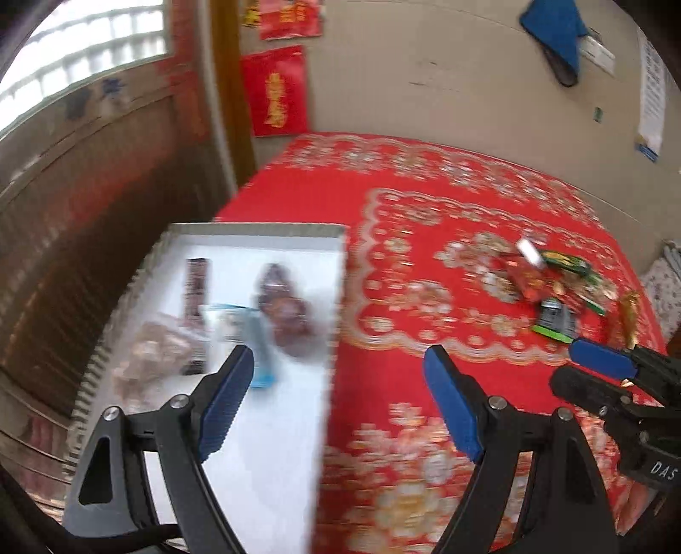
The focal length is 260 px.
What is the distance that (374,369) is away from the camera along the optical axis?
20.8cm

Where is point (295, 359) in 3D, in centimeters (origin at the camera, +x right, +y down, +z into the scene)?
(-3.5, 6.6, 21.2)

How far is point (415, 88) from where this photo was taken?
19.46 inches

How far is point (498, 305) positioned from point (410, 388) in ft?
0.469

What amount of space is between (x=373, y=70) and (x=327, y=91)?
0.427 feet

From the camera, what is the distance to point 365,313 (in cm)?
24.6

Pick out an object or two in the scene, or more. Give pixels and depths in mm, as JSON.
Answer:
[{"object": "dark bar", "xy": [197, 286], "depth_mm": 255}, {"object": "white tray", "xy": [256, 232], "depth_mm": 286}, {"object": "blue-and-white packet", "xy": [249, 337], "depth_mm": 203}]

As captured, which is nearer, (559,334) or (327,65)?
(559,334)

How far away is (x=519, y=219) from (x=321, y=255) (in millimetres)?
350

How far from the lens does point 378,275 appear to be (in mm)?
277

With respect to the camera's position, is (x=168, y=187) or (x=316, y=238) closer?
(x=316, y=238)

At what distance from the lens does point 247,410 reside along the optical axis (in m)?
0.181

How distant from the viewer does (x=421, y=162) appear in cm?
48.7

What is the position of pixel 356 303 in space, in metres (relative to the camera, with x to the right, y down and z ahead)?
(0.018, 0.021, 0.253)

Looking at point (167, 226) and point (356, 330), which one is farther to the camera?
point (167, 226)

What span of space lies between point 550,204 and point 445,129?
12.75 inches

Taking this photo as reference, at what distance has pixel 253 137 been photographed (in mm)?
661

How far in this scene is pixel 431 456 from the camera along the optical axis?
0.156 meters
